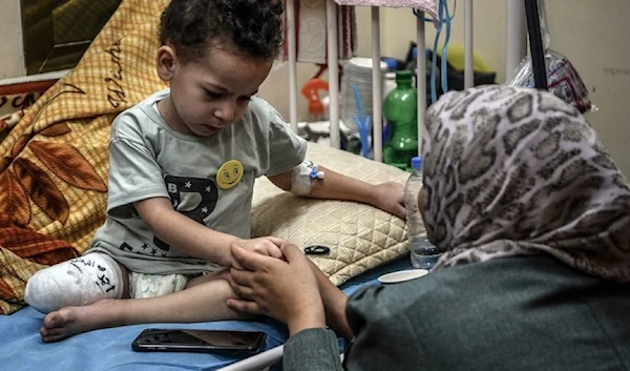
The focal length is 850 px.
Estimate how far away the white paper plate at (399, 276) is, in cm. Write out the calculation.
Edges: (377, 280), (428, 271)
True size ≈ 9.0 cm
Size in the image = √((428 - 377)² + (280 - 271)²) = 52 px
Depth = focal length · true size / size in the image = 850 · 9.0 / 52 = 147.1 cm
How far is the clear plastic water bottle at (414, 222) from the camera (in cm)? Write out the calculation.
Edges: (412, 157), (426, 269)
True size ≈ 22.6 cm
Size in the image = √((426 - 412)² + (269 - 157)²) = 113 px
Depth = focal length · true size / size in the image = 850 · 22.6 / 113 = 170.0 cm
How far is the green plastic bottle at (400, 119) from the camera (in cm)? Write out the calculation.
Edges: (400, 70), (401, 169)
True size ≈ 26.1 cm
Size in the image = √((401 - 400)² + (169 - 70)²) = 99 px
Depth = focal length · true size / size in the image = 850 · 26.1 / 99 = 224.1 cm
